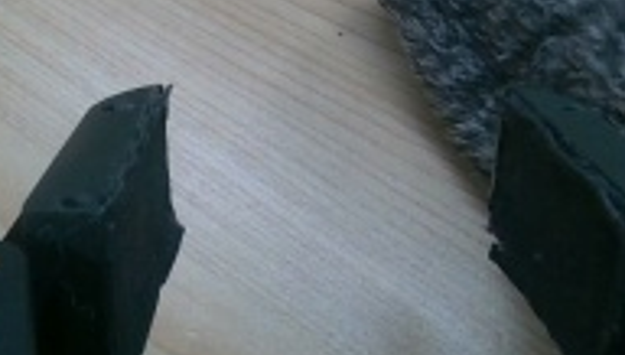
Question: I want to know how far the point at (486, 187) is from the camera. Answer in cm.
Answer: About 16.6 centimeters

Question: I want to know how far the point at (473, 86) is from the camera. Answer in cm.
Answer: About 15.8 centimeters

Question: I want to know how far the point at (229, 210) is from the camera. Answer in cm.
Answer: About 16.4 centimeters

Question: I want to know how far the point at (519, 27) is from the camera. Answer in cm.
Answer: About 14.5 centimeters

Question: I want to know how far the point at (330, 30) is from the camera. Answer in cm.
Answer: About 18.4 centimeters

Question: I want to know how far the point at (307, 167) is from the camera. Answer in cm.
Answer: About 16.8 centimeters

